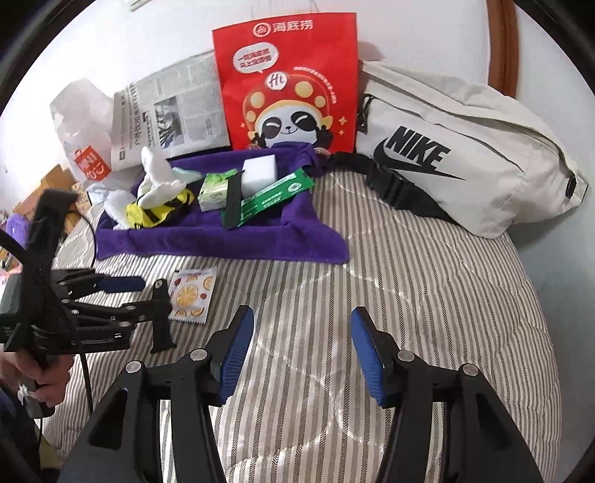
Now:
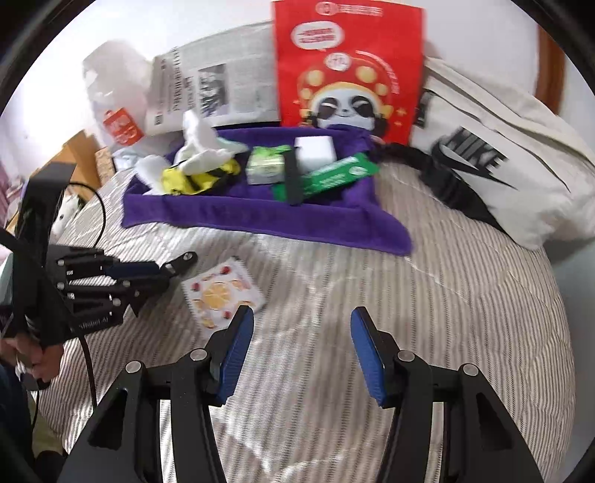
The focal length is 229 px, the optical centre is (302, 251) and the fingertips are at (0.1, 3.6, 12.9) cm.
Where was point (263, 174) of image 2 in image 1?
[212, 201]
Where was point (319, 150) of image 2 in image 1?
[262, 171]
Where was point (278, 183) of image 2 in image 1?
[224, 208]
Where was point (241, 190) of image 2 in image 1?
[195, 218]
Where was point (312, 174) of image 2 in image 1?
[256, 195]
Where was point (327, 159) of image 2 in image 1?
[270, 179]
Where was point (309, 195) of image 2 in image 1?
[250, 217]
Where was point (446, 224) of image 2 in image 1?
[390, 226]
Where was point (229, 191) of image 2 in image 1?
[184, 220]
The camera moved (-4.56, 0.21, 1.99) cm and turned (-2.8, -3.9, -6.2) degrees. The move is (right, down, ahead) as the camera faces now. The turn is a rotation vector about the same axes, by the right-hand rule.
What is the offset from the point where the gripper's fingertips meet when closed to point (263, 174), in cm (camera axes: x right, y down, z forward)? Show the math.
In image 1: (212, 201)
Lens distortion: too large to triangulate
Estimated depth ≈ 27.8 cm
Right of the camera ≈ -5.0 cm
Down from the camera ≈ -9.9 cm
From the fingertips = (right, down, depth) - fingertips = (-5.0, -9.9, 27.8) - (0.1, 3.6, 12.9) = (-5.1, -13.5, 14.9) cm
Would the fingertips close on that exact spot? no
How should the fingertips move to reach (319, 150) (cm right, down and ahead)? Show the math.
In image 1: (262, 171)
Lens distortion: too large to triangulate
Estimated depth ≈ 28.5 cm
Right of the camera ≈ 2.4 cm
Down from the camera ≈ -13.6 cm
From the fingertips = (right, down, depth) - fingertips = (2.4, -13.6, 28.5) - (0.1, 3.6, 12.9) = (2.3, -17.2, 15.6) cm
Would the fingertips close on that exact spot? no
